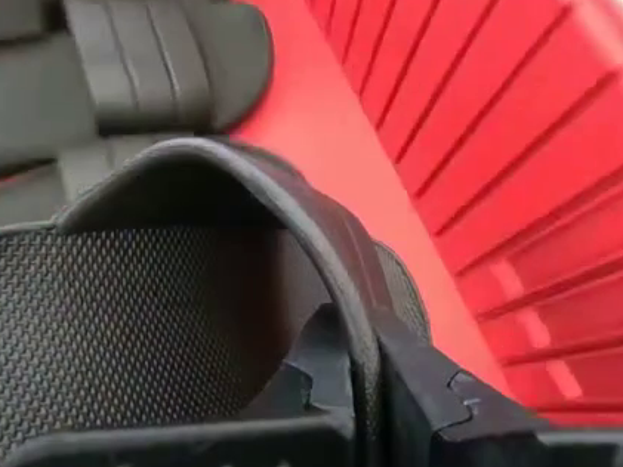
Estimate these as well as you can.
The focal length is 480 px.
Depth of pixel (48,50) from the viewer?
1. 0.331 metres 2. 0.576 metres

1.

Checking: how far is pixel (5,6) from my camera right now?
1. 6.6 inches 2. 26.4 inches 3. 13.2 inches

3.

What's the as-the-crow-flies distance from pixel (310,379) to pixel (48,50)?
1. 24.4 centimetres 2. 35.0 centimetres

2.

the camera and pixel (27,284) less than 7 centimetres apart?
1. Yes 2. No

2.

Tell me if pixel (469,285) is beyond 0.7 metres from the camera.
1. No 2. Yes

1.

